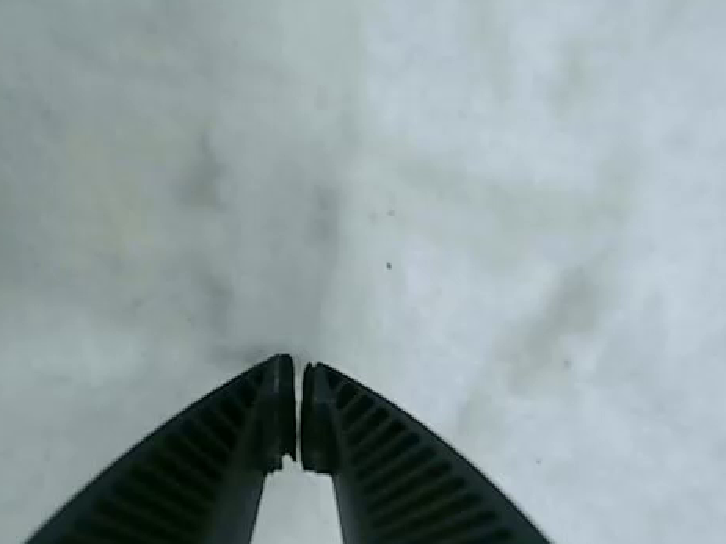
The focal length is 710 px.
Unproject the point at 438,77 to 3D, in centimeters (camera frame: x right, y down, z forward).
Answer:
(1.1, -3.0, 10.9)

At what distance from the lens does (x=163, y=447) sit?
101mm

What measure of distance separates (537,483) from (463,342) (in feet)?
0.112

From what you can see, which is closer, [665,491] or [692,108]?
[692,108]

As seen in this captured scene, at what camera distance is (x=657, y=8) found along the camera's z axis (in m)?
0.106

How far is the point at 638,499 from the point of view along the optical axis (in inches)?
5.46

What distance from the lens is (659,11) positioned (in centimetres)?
10.6

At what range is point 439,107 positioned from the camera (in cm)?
11.1

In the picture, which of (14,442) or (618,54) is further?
(14,442)

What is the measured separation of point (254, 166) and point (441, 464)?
0.054m

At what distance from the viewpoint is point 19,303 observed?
12.3 centimetres

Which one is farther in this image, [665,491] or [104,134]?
[665,491]

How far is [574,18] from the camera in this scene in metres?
0.106

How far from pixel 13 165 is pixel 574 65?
90 millimetres

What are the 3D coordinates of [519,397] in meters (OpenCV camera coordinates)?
(0.029, 0.023, 0.130)

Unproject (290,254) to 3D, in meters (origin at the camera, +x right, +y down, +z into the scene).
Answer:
(-0.012, -0.003, 0.120)

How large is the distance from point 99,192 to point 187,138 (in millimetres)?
18

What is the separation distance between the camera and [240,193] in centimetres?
11.5

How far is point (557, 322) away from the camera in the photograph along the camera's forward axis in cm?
12.5

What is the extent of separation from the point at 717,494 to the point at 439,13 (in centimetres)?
10.4

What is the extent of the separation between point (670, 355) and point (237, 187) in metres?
0.081
